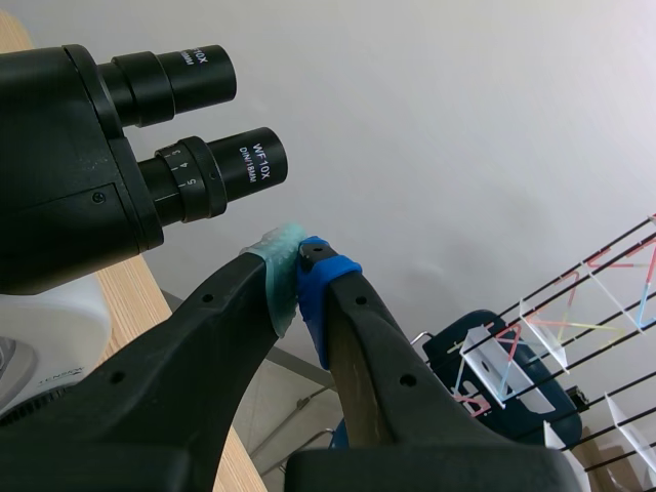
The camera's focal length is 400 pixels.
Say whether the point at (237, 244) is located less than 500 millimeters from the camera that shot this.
nope
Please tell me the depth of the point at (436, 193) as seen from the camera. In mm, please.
1099 millimeters
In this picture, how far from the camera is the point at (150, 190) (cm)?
15.4 centimeters
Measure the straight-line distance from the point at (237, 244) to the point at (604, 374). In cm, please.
141.4 centimeters
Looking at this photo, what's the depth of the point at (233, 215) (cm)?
119.2 centimeters
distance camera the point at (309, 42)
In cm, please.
89.5 centimeters
